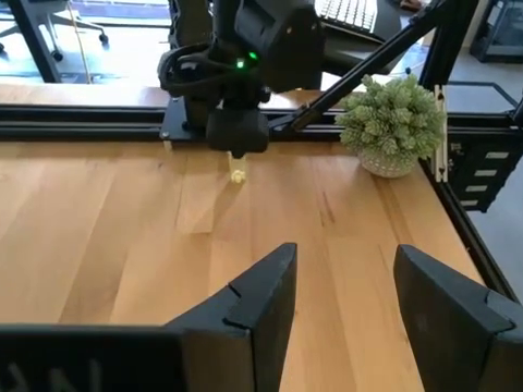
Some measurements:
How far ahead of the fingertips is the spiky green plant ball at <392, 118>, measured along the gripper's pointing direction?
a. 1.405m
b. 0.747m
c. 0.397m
c
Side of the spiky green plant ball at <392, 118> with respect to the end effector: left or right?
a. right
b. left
a
